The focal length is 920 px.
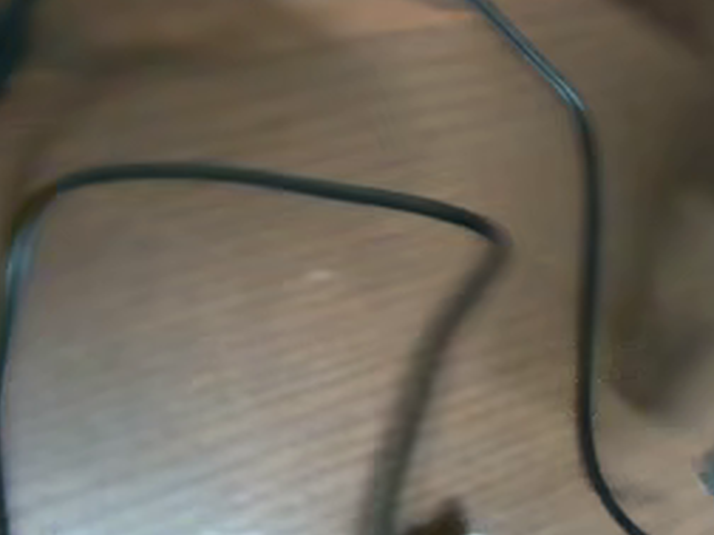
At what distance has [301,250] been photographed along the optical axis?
0.222 metres

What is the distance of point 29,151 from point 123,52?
0.093 feet

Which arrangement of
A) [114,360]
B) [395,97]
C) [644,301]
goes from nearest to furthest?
[114,360]
[395,97]
[644,301]

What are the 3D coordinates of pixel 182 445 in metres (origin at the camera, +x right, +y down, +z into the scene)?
(-0.036, 0.039, 0.211)

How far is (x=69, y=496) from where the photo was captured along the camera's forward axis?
0.204 metres

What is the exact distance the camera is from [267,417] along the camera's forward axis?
0.713 feet

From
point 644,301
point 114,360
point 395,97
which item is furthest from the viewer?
point 644,301

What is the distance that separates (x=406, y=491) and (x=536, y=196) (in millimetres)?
84

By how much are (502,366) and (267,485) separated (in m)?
0.065

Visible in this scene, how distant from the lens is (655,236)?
10.04 inches

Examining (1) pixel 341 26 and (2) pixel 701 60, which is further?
(2) pixel 701 60

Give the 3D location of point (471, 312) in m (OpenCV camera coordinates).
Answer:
(0.030, 0.012, 0.235)

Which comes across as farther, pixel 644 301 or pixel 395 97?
pixel 644 301

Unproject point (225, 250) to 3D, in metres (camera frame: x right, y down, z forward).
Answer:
(-0.028, -0.004, 0.216)

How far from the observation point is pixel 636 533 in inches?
9.76

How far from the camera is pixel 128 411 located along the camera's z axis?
0.208m

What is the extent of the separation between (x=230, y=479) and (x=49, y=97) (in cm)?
8.9

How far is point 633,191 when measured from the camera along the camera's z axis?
253 mm

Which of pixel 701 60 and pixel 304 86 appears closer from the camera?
pixel 304 86

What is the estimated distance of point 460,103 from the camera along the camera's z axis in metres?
0.237

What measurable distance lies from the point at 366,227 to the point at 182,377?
0.054m

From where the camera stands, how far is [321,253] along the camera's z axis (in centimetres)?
22.3

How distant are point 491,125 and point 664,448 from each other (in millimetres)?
104
